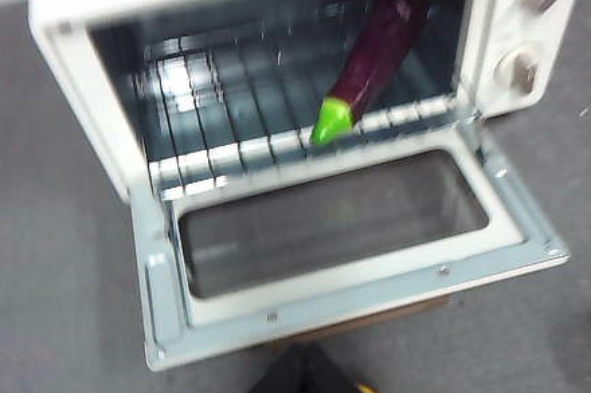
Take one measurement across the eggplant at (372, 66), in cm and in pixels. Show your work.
Physical size: about 3.8 cm
Endpoints: (349, 54), (393, 77)
Size in pixels = sqrt((393 - 349)^2 + (77 - 54)^2) = 50 px
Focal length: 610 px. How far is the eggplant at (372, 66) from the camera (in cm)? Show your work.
Depth = focal length * physical size / size in pixels = 610 * 3.8 / 50 = 46.4 cm
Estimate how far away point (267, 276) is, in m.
0.477
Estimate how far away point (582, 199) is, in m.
0.495
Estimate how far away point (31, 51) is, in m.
0.653
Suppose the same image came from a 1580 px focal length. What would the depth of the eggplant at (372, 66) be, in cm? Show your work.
Depth = focal length * physical size / size in pixels = 1580 * 3.8 / 50 = 120.1 cm
